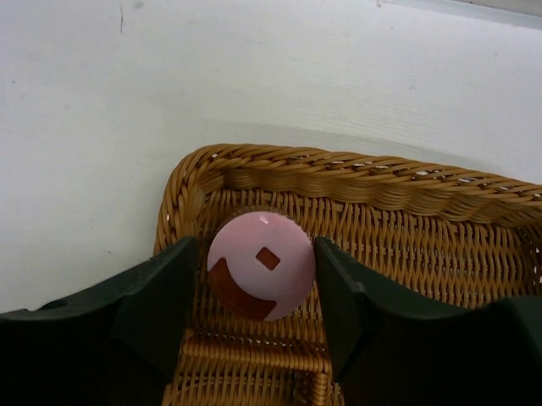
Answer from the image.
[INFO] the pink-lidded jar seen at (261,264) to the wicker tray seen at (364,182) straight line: 4.3 inches
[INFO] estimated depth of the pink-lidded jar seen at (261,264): 5.4 inches
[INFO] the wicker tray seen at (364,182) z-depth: 8.5 inches
